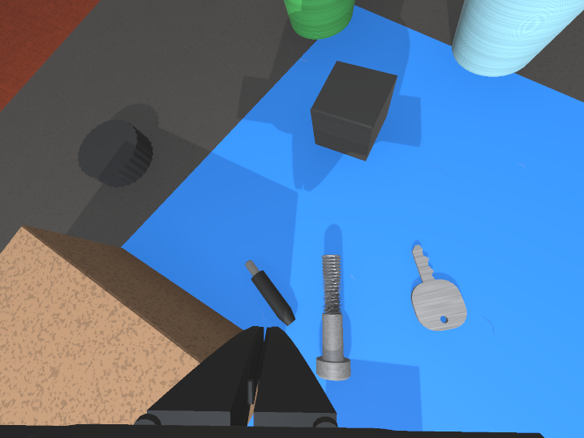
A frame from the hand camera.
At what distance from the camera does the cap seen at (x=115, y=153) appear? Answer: approx. 20.3 centimetres
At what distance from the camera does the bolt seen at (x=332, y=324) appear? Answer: approx. 14.6 centimetres
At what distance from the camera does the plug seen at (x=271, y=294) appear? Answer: approx. 16.2 centimetres
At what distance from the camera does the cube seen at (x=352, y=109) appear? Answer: approx. 15.5 centimetres
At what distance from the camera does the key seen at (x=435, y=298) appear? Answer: approx. 15.2 centimetres
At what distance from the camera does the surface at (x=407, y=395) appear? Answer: approx. 14.4 centimetres
